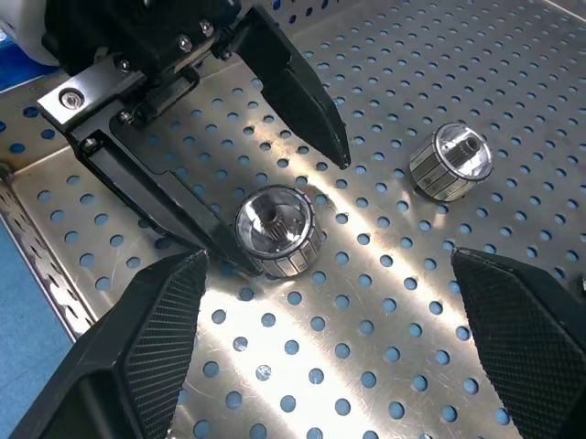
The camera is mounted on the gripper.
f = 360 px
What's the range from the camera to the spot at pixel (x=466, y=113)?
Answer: 24.3 centimeters
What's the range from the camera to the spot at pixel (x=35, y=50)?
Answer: 12.3 centimeters
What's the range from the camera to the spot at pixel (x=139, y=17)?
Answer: 11.7 centimeters
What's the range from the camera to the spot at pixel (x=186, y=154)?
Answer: 20.5 centimeters
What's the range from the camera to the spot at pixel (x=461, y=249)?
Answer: 9.8 centimeters
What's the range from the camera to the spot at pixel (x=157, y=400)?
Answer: 6.9 centimeters
